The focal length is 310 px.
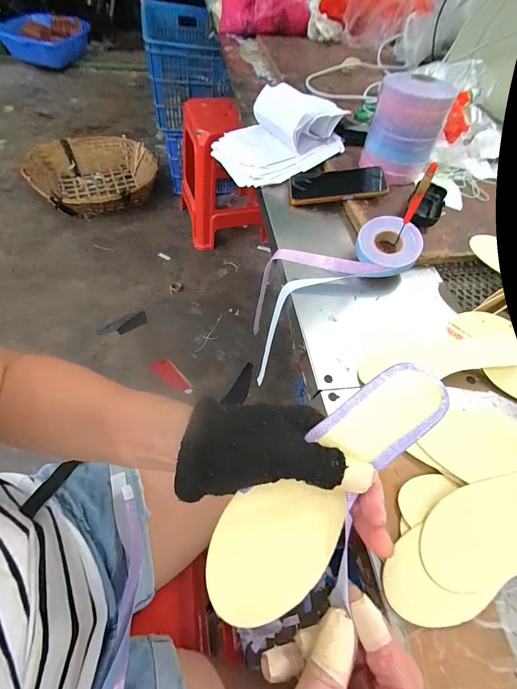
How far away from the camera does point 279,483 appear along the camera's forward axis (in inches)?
7.84

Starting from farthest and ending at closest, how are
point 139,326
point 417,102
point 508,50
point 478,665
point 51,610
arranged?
point 139,326 > point 508,50 > point 417,102 > point 51,610 > point 478,665

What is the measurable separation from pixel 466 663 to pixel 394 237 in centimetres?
45.6

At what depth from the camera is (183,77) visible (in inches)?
51.36

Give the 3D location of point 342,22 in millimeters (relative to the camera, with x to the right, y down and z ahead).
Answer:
(267, -1021, 976)

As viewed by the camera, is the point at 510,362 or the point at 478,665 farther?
the point at 510,362

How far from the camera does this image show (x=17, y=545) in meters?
0.246

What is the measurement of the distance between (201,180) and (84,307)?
2.368ft

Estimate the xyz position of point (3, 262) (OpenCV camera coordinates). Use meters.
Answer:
(-1.122, -0.360, 1.353)

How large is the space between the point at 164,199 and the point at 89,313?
33.37 inches

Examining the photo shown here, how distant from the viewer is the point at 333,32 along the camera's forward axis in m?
0.981

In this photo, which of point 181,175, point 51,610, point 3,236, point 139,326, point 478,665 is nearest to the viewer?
point 478,665

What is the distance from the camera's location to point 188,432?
19.2 centimetres

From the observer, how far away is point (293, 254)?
18.02 inches

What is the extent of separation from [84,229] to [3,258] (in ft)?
1.184

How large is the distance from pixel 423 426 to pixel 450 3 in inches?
47.18

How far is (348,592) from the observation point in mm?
167

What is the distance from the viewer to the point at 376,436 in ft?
0.647

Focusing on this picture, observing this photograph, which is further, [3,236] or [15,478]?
[3,236]

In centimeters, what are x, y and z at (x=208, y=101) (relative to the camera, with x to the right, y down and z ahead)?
(-20.2, -97.6, 123.7)

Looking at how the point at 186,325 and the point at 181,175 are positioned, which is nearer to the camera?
the point at 186,325

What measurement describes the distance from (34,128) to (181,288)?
1.873m

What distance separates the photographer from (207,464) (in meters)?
0.186
